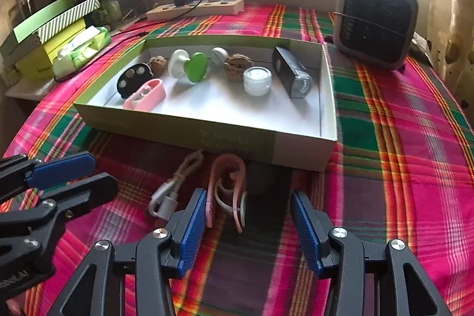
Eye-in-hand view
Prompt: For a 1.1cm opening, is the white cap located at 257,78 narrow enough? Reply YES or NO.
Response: NO

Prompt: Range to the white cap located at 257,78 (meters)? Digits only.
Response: 0.184

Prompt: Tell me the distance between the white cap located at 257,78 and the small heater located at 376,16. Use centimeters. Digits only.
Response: 18.6

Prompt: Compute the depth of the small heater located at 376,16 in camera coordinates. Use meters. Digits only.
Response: 0.190

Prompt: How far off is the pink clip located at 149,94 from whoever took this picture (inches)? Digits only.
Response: 7.0

